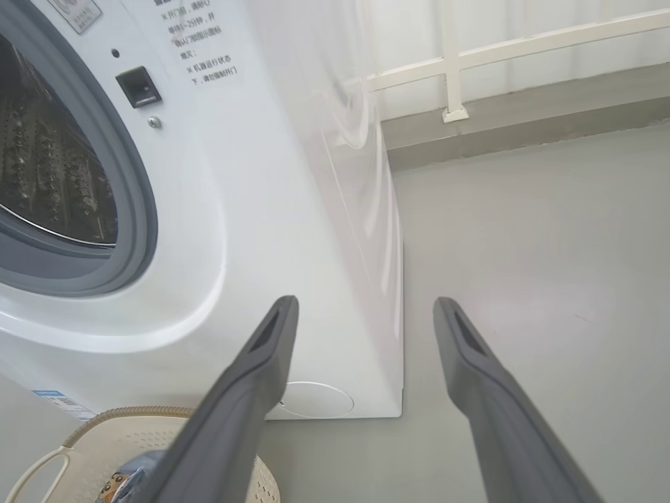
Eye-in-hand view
Operator: Need depth of pixel (641, 110) from the camera. A rough figure will do.
Robot: Around 81cm.
Operator: depth of the white railing at pixel (534, 45)
A rough figure will do.
Robot: It's about 81cm away.
Operator: Report the depth value at pixel (419, 164). A rough figure will do.
Robot: Around 94cm.
Operator: Taking pixel (169, 355) as the closer one, how much farther is pixel (571, 264)? A rough figure will do.
Robot: 17cm, approximately.
Operator: Could you estimate how far pixel (365, 161) is from the camera? A rough figure will do.
Robot: Maybe 39cm.
